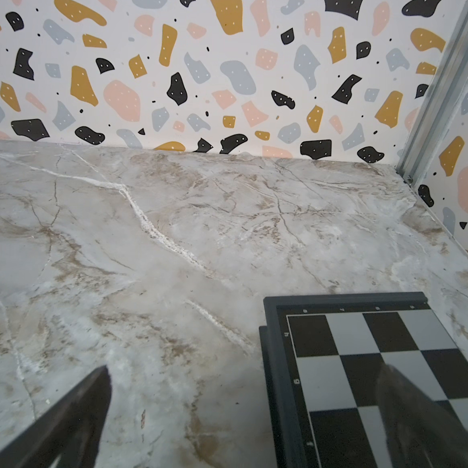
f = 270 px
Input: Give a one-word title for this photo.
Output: Chessboard
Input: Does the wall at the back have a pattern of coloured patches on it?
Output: Yes, the wall is covered in coloured patches.
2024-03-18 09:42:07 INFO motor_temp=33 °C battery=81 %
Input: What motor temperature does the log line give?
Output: The log line gives a motor temperature of 33 °C.
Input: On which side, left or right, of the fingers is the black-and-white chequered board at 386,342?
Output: Right
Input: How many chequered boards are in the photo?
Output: There is one chequered board.
